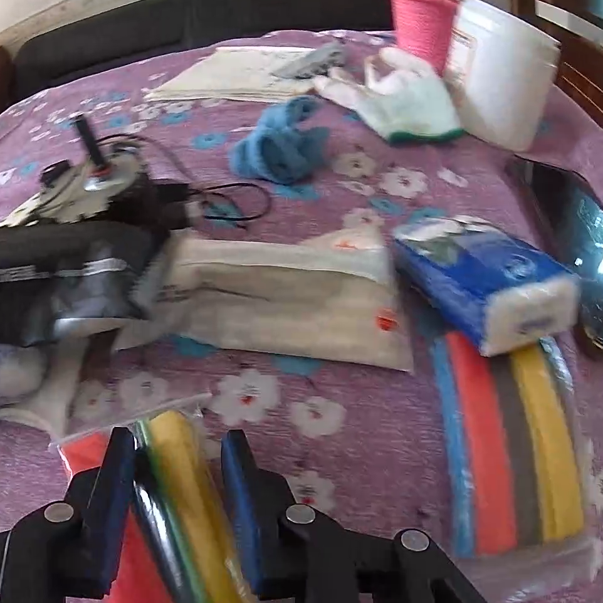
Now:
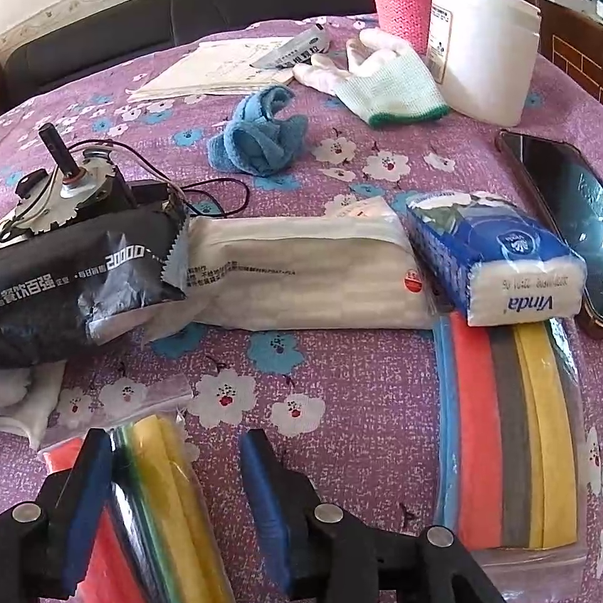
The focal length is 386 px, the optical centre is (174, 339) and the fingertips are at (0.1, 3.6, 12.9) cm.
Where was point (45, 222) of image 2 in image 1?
[70, 213]
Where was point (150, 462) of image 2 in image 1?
[170, 460]
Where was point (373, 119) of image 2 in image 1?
[391, 136]
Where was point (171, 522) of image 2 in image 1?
[194, 520]
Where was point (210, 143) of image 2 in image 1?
[233, 147]
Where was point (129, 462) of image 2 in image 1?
[150, 460]
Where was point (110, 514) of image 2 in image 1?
[134, 513]
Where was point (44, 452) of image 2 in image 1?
[57, 444]
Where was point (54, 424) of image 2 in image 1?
[69, 417]
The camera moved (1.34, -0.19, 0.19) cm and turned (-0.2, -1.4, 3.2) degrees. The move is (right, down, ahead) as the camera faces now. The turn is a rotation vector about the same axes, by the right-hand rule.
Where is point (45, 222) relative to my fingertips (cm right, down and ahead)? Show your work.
Same point in image 1: (70, 213)
Lens distortion: too large to triangulate
Estimated depth ≈ 16.3 cm
Right of the camera ≈ -5.9 cm
Down from the camera ≈ -5.3 cm
From the fingertips = (right, down, depth) - fingertips = (-5.9, -5.3, 16.3) - (0.1, 3.6, 12.9) = (-6.0, -8.9, 3.4) cm
Between the fingers? no
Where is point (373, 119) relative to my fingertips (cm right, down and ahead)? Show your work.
Same point in image 1: (391, 136)
Lens distortion: too large to triangulate
Estimated depth ≈ 19.4 cm
Right of the camera ≈ 12.8 cm
Down from the camera ≈ -14.1 cm
From the fingertips = (right, down, depth) - fingertips = (12.8, -14.1, 19.4) - (0.1, 3.6, 12.9) = (12.7, -17.7, 6.5) cm
Between the fingers? no
